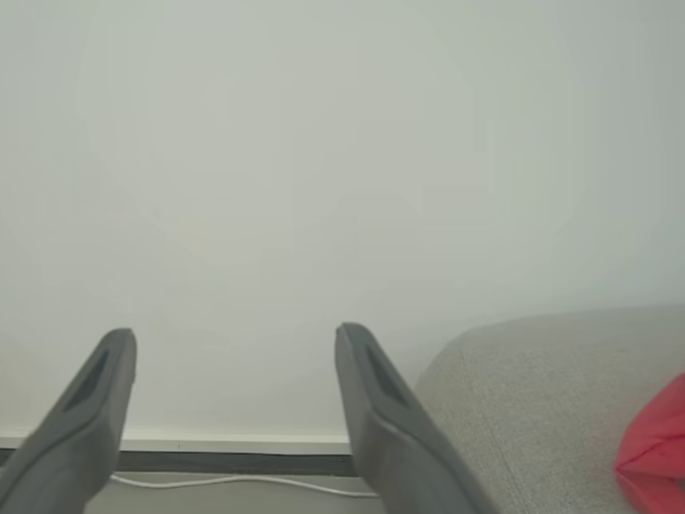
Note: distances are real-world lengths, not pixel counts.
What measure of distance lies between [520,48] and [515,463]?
1.167 feet

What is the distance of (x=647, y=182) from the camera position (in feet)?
1.844

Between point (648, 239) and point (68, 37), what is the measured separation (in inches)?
24.83

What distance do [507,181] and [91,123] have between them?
43.6 cm

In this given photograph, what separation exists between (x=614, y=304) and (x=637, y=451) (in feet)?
1.280

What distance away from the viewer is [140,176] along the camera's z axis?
51.4 cm

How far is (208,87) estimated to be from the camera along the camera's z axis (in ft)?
1.575

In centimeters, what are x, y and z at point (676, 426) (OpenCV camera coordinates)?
(15.0, 7.8, 26.3)

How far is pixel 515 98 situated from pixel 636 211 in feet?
0.590

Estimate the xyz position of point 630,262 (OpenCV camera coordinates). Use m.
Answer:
(0.299, 0.005, 0.604)

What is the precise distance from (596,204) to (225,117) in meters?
0.388

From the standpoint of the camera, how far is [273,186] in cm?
53.3

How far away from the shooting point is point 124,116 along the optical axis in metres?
0.484

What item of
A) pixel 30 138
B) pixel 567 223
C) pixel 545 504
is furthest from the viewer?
pixel 567 223

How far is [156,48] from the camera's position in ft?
1.506

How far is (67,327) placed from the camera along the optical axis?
597mm

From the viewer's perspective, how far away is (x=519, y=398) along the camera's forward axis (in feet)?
1.243

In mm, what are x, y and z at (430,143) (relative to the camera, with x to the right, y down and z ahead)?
(84, -113, 526)

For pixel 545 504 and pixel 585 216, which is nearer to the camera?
pixel 545 504

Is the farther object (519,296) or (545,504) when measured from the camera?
(519,296)

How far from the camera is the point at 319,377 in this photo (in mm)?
658

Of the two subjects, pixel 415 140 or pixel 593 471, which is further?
pixel 415 140

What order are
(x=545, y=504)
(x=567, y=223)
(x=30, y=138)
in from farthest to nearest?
(x=567, y=223)
(x=30, y=138)
(x=545, y=504)
